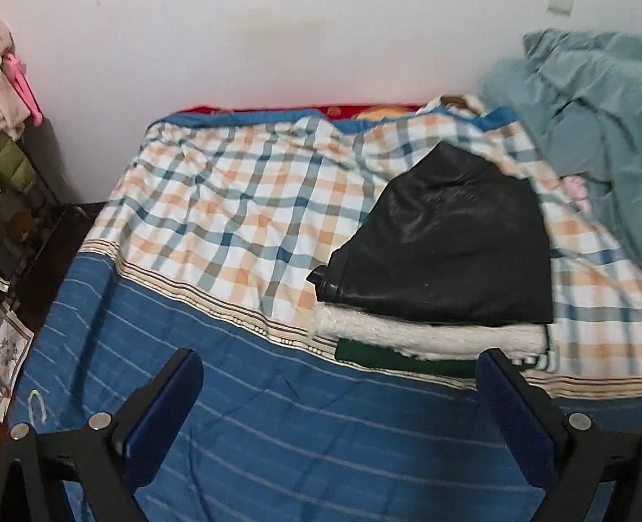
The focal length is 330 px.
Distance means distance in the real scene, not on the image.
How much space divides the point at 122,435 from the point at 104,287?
59.0 cm

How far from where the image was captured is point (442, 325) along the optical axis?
1.097ft

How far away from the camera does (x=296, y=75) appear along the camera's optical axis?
2.637ft

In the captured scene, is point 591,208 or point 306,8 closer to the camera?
point 591,208

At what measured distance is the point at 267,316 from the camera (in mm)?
495

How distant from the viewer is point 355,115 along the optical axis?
79.6cm

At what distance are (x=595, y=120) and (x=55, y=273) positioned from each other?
1.999 metres

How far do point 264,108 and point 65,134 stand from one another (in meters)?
0.975

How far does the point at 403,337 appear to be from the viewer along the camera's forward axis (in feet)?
1.119

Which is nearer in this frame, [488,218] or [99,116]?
[488,218]

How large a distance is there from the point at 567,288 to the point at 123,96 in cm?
132.8

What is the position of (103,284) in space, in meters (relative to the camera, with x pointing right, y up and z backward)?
(-0.416, -0.046, -0.539)

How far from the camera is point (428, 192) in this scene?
35.2 cm

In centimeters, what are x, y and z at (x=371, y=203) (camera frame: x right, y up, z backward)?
(9.2, 10.5, -59.8)

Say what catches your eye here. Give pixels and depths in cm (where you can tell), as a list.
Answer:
- folded green garment (389, 355)
- folded black leather jacket (449, 243): 32.7 cm
- blue striped sheet (313, 454): 36.8 cm
- checked sheet (248, 205): 63.7 cm

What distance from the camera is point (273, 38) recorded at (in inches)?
28.49

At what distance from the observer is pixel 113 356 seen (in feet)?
1.556

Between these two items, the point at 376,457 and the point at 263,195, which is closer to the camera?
the point at 376,457
